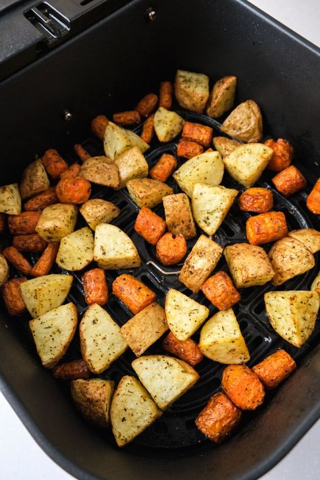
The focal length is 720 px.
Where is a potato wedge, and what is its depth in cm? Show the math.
Location: (100, 339)
Opposite edges: (95, 303), (104, 369)
Size in pixels = sqrt((104 - 95)^2 + (369 - 303)^2) = 67 px
Real size ≈ 4.2 cm
Distance from the camera = focal length * real size / size in pixels = 720 * 4.2 / 67 = 45.1 cm
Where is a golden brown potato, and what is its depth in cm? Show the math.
Location: (200, 263)
Opposite edges: (187, 287), (212, 240)
Size in pixels = sqrt((212 - 187)^2 + (287 - 240)^2) = 53 px
Real size ≈ 3.5 cm
Distance from the camera = focal length * real size / size in pixels = 720 * 3.5 / 53 = 47.5 cm
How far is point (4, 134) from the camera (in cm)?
47.3
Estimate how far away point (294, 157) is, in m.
0.52
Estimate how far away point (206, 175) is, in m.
0.50
